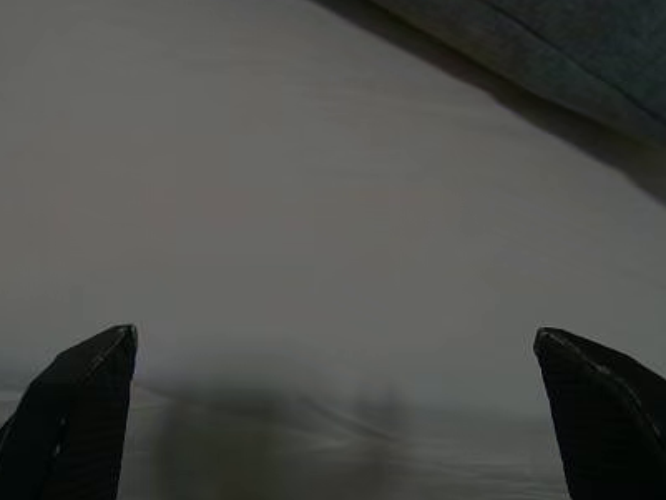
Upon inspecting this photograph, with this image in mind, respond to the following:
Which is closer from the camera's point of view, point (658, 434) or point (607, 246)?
point (658, 434)

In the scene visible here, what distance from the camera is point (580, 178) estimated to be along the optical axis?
0.332 m

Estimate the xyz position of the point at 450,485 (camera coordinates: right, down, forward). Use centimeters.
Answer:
(5.7, 11.5, 32.7)

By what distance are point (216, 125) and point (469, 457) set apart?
19.7cm

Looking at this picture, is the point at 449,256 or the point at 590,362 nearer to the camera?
the point at 590,362

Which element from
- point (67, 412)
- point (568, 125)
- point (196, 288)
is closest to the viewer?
point (67, 412)

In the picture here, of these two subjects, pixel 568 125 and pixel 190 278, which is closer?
pixel 190 278

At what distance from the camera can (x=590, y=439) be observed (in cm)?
9.5

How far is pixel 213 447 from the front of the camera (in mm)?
292

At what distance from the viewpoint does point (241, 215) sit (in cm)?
30.5

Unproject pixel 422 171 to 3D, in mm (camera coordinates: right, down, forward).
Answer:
(42, -37, 323)

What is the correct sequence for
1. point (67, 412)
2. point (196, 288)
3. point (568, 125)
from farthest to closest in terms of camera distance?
point (568, 125) → point (196, 288) → point (67, 412)

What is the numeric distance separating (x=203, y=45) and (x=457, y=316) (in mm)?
191

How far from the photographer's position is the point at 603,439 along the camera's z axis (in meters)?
0.091

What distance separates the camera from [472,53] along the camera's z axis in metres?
0.331

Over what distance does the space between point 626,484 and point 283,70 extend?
0.293 m

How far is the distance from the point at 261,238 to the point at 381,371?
3.12 inches

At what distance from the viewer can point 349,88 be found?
0.341 m

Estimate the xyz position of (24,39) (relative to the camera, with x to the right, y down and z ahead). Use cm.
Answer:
(-16.5, -11.2, 34.2)

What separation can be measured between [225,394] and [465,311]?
11.1cm

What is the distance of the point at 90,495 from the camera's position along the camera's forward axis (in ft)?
0.270

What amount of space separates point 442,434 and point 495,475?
42 mm

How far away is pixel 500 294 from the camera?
0.303 m
